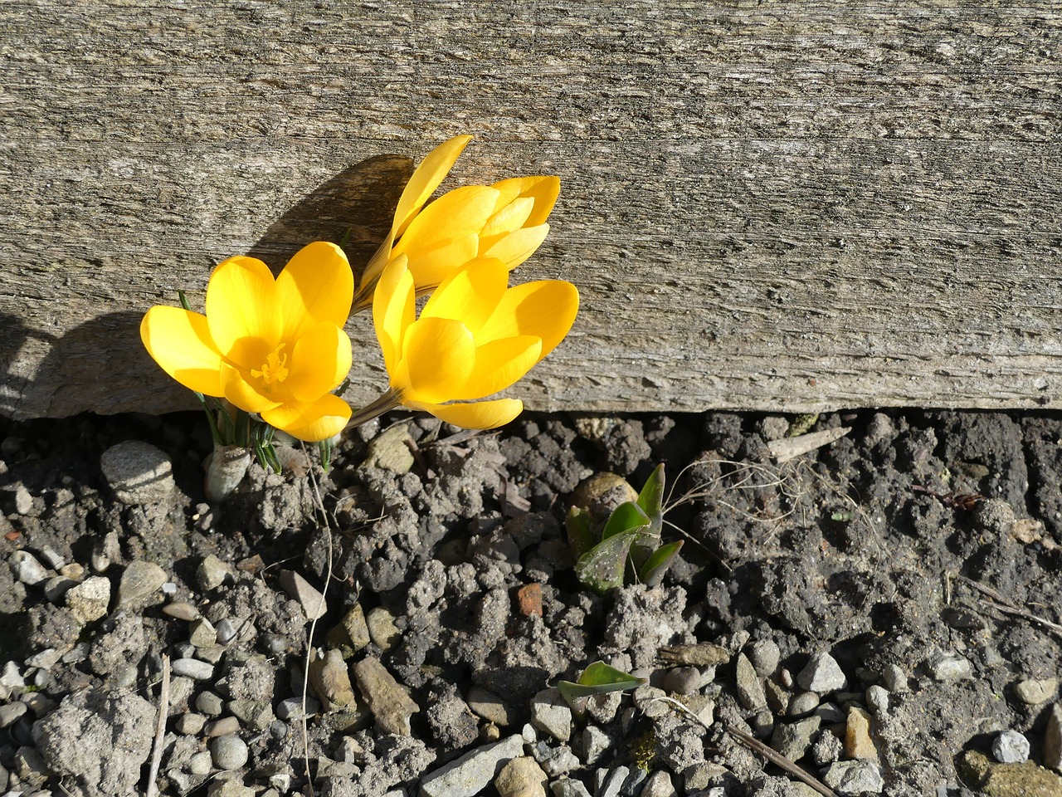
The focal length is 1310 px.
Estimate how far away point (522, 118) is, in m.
0.30
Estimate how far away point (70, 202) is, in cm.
30.8
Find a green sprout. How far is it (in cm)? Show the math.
Location: (624, 541)
Edges: (579, 578), (663, 508)
Span in the image = sqrt((663 - 579)^2 + (578 - 508)^2) = 109 px
Physical span ≈ 2.8 cm
Distance from the camera = focal length * physical span / span in the image = 1310 * 2.8 / 109 = 33.7 cm
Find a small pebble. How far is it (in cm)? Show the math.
Location: (138, 473)
Edges: (103, 454), (173, 491)
Span in the image = sqrt((173 - 103)^2 + (491 - 454)^2) = 79 px
Physical span ≈ 2.1 cm
Distance from the camera = focal length * physical span / span in the image = 1310 * 2.1 / 79 = 34.8 cm
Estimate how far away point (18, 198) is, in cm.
30.6
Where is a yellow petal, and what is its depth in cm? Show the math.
Location: (393, 310)
Edges: (389, 373), (398, 257)
Span in the image = sqrt((398 - 389)^2 + (373 - 257)^2) = 116 px
Physical span ≈ 2.5 cm
Distance from the camera = focal length * physical span / span in the image = 1310 * 2.5 / 116 = 28.2 cm
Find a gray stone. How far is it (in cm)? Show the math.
Location: (385, 697)
Edges: (361, 660), (408, 735)
Span in the image = sqrt((408 - 361)^2 + (735 - 660)^2) = 89 px
Physical span ≈ 2.2 cm
Distance from the camera = focal length * physical span / span in the image = 1310 * 2.2 / 89 = 32.4 cm
